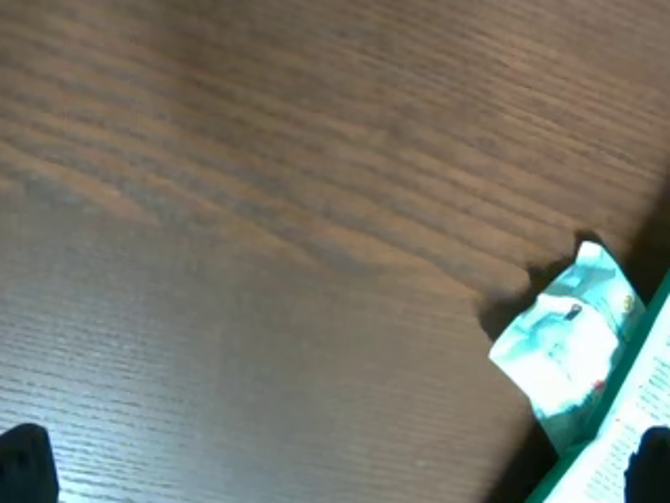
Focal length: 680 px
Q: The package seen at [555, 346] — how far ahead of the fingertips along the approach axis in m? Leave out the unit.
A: 0.192
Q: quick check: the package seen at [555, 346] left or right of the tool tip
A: right
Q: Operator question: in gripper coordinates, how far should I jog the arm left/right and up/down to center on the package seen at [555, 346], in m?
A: right 0.106 / down 0.122
